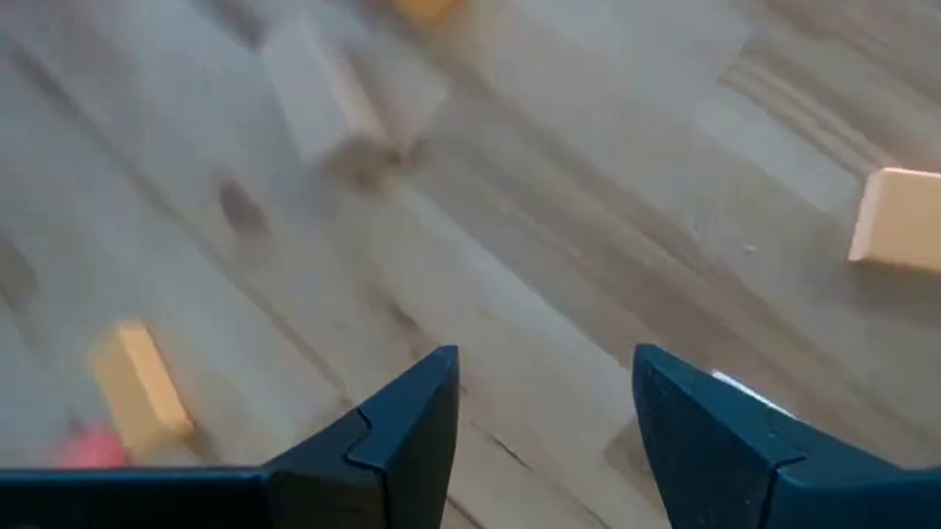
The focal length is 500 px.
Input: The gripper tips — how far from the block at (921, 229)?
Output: About 0.132 meters.
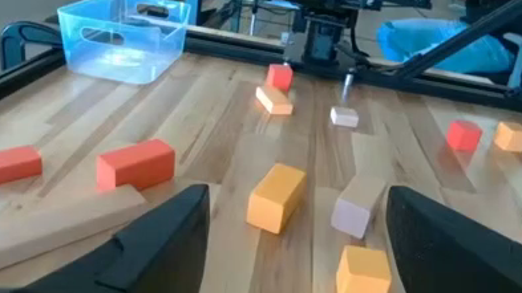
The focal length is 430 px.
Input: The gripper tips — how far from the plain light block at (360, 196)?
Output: About 0.272 meters.
